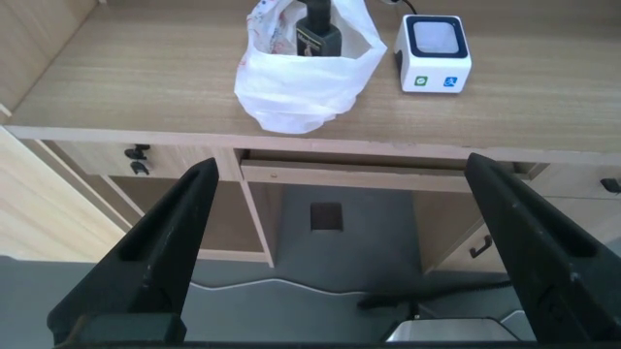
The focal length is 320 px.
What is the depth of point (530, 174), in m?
0.526
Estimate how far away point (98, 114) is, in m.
0.460
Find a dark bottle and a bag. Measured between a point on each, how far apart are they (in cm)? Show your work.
Dark bottle: pixel (320, 39), depth ≈ 41.2 cm
Bag: pixel (296, 90), depth ≈ 38.6 cm
Offset across the image ≈ 8.0 cm
Depth offset = 41.2 - 38.6 = 2.6 cm
Distance = sqrt(offset across the image^2 + depth offset^2) = sqrt(8.0^2 + 2.6^2) = 8.4 cm
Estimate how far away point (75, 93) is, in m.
0.483
